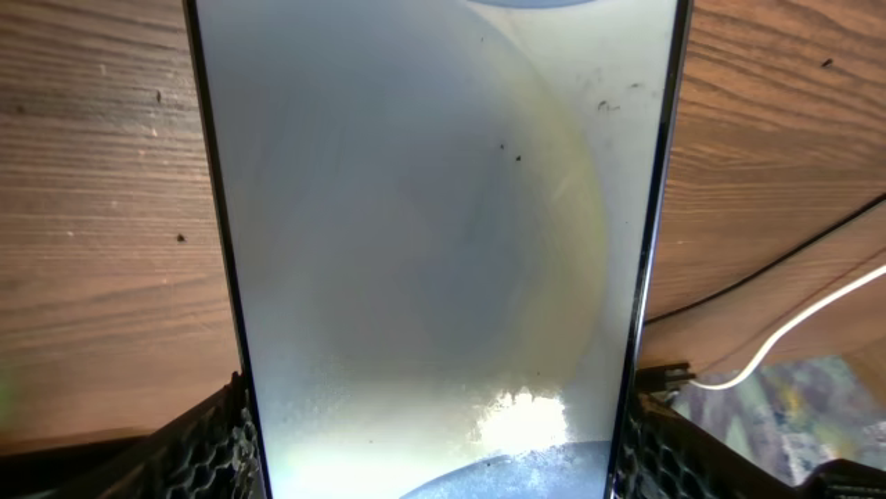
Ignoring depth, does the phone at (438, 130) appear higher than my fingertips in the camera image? yes
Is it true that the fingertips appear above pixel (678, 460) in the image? yes
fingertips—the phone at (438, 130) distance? 5.8 cm
